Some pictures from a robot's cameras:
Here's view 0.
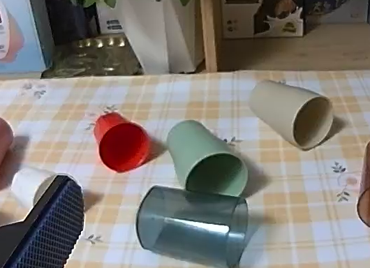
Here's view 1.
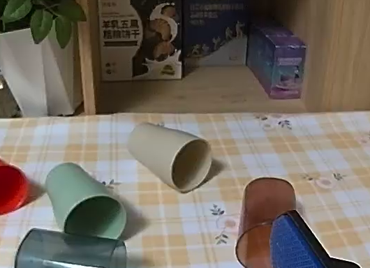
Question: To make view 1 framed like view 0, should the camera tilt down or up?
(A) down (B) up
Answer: (A) down

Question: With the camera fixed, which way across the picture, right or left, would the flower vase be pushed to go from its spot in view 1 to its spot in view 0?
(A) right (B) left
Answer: (A) right

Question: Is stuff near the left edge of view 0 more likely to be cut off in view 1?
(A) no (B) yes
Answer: (B) yes

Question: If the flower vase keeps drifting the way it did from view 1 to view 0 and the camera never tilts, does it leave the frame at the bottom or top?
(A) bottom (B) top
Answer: (B) top

